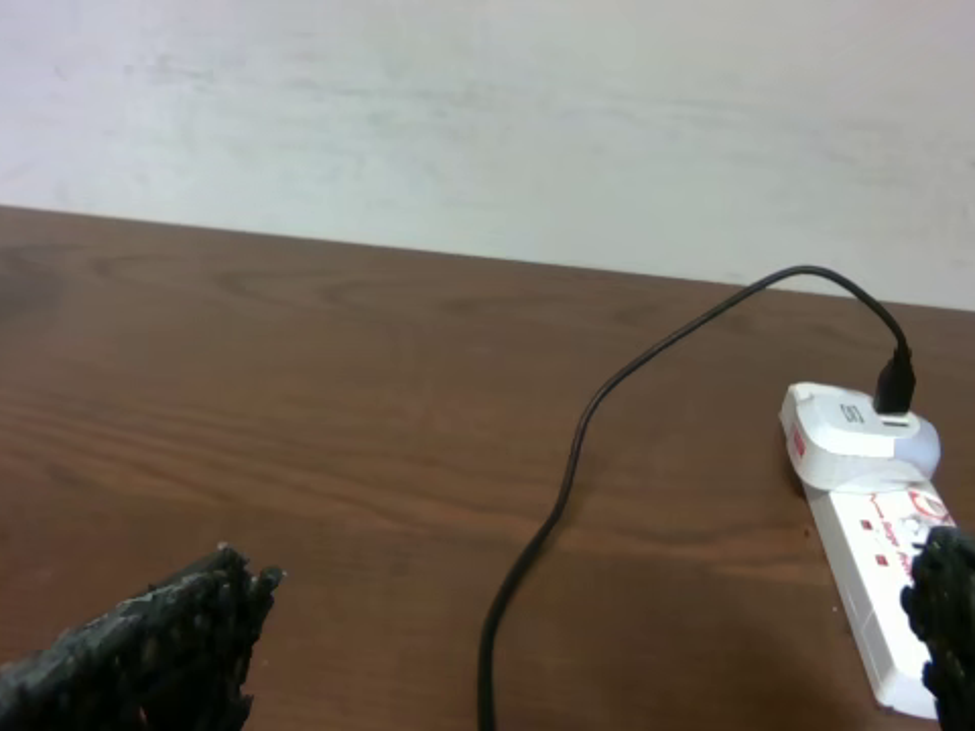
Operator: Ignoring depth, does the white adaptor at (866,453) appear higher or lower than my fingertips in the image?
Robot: Higher.
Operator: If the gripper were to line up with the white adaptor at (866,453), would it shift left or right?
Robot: Right.
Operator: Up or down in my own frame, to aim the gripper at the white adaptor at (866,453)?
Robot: Down.
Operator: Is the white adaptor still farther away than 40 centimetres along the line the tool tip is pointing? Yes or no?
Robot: No.
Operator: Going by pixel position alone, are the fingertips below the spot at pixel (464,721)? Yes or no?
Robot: No.
